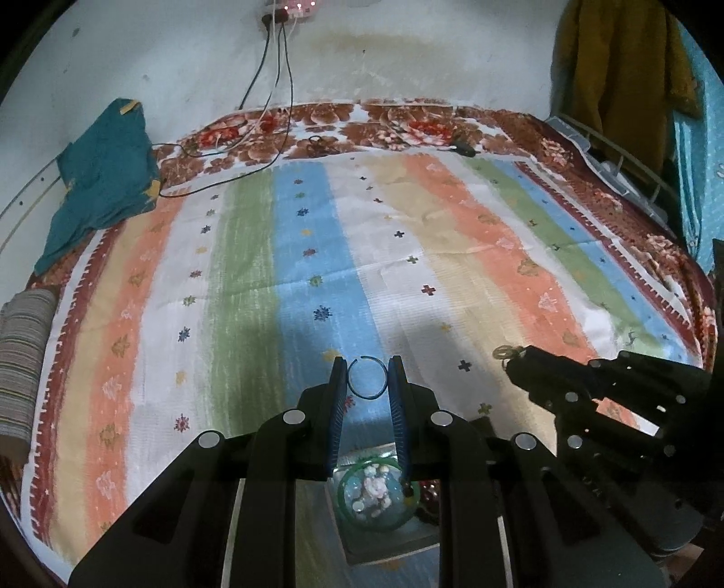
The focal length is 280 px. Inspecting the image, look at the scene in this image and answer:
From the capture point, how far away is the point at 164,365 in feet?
0.90

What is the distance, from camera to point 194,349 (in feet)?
0.96

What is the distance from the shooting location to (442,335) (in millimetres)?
325

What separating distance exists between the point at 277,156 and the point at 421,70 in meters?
0.62

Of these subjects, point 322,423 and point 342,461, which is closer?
point 322,423

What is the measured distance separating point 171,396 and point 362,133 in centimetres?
79.2

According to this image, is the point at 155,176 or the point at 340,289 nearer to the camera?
the point at 340,289

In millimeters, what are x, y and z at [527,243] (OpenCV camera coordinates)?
(301, -104, 454)

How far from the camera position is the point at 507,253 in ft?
1.40

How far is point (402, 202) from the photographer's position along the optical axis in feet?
1.67

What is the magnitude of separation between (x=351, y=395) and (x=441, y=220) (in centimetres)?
34.7

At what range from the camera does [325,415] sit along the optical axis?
0.08m

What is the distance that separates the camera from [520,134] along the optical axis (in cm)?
80.8

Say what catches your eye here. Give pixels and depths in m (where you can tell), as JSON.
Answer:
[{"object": "thin dark open ring", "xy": [368, 378]}, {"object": "bedspread", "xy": [254, 281], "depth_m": 0.372}, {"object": "striped roll", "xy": [23, 362]}, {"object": "wall", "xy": [407, 59]}, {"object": "shallow tray", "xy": [389, 545]}]

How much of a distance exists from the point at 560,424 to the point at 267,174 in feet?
2.21

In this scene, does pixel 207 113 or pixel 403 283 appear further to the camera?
pixel 207 113

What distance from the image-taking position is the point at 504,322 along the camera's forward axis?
0.34 m

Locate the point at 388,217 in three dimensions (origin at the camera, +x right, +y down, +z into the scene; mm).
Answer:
(37, -142, 470)
